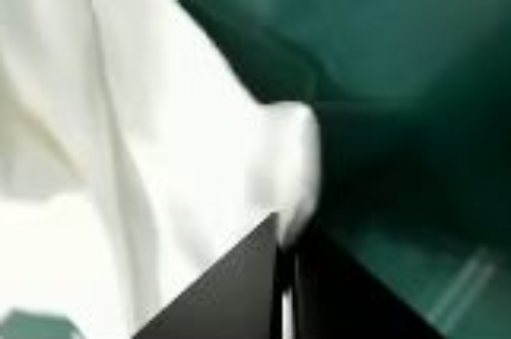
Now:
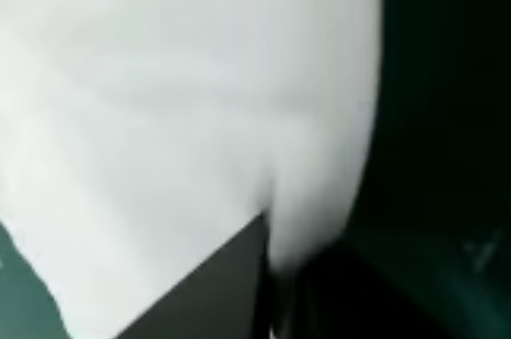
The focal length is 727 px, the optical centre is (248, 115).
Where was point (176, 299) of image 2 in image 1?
on the gripper
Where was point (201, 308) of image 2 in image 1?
on the gripper
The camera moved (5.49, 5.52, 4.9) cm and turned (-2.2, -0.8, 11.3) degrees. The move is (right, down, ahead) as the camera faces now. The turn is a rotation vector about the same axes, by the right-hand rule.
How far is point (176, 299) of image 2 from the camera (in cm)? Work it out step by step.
In image 1: it moves with the camera, so can't triangulate
Depth by eye: about 12.1 cm
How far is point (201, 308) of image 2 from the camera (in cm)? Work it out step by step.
In image 1: it moves with the camera, so can't triangulate
Depth by eye: about 11.7 cm
